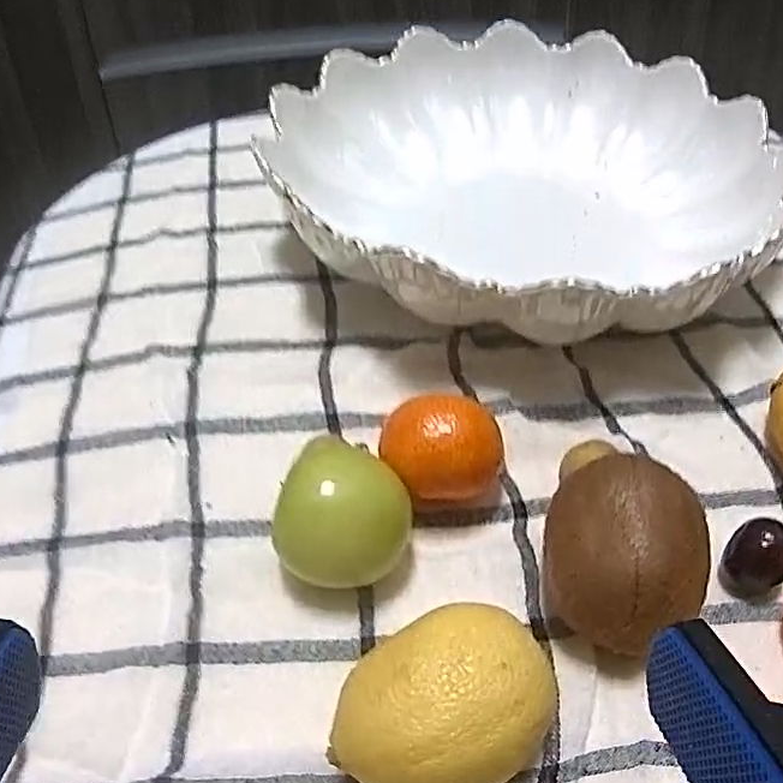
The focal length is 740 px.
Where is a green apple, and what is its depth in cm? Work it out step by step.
Location: (341, 518)
Edge pixels: (316, 585), (369, 450)
Apparent size = sqrt((369 - 316)^2 + (585 - 450)^2) = 145 px
Physical size: about 4.7 cm
Distance from the camera = focal length * physical size / apparent size = 740 * 4.7 / 145 = 24.0 cm
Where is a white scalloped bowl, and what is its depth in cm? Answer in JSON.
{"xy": [521, 181], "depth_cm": 42.3}
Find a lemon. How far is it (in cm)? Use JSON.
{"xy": [448, 707], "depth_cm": 17.2}
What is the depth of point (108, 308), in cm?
37.8
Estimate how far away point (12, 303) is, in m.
0.39
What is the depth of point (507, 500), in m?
0.28
